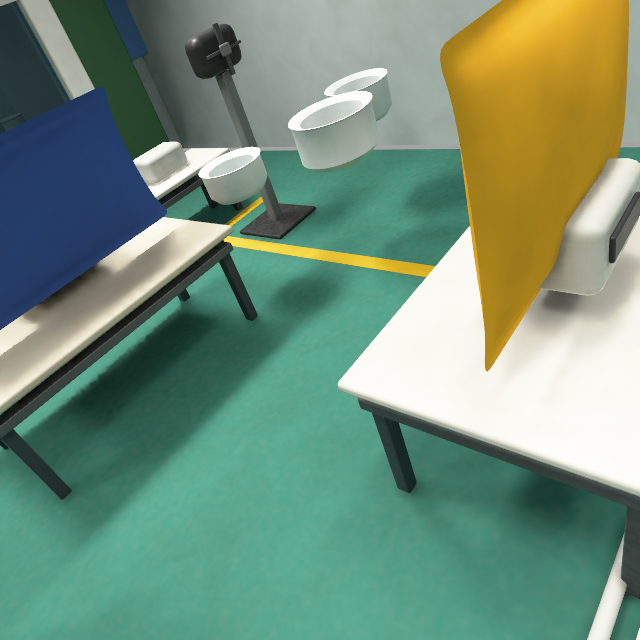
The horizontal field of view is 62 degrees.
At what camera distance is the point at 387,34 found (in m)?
4.870

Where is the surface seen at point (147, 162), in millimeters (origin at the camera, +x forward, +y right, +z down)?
(4715, -1528, -1395)

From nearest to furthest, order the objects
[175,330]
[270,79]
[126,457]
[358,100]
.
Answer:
[126,457] < [358,100] < [175,330] < [270,79]

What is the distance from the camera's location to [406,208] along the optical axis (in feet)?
14.528

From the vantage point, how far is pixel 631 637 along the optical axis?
171.7 cm

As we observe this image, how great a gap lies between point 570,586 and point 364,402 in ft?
3.162

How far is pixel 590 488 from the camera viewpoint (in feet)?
5.039

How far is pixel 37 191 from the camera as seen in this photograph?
286.1 centimetres

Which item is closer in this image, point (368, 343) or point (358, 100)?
point (368, 343)

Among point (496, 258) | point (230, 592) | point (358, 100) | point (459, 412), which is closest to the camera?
point (496, 258)

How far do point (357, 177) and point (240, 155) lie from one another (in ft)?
5.827

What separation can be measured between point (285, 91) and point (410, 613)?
5.523 metres

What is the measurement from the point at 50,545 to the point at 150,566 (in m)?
0.654

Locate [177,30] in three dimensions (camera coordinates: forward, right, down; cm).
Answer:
(644.7, -172.5, -350.5)

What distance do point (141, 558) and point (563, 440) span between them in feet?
6.473

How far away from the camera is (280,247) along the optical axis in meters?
4.526

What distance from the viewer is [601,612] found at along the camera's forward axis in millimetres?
1721

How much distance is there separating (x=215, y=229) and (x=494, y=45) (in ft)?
7.964

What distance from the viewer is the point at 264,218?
5000 mm

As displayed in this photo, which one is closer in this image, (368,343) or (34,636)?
(34,636)

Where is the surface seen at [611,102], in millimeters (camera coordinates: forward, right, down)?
(1691, 926, -691)

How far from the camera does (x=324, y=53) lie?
17.723 ft

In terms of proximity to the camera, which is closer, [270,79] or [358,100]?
[358,100]
